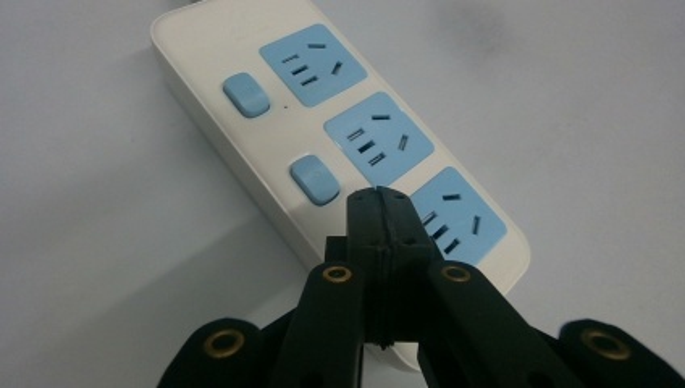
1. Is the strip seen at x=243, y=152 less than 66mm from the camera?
No
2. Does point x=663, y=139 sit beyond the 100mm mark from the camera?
Yes
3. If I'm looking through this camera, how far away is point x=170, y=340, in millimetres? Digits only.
122
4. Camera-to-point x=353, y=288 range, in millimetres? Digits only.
67
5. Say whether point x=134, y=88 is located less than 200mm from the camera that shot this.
Yes
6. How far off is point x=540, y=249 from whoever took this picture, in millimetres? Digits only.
172
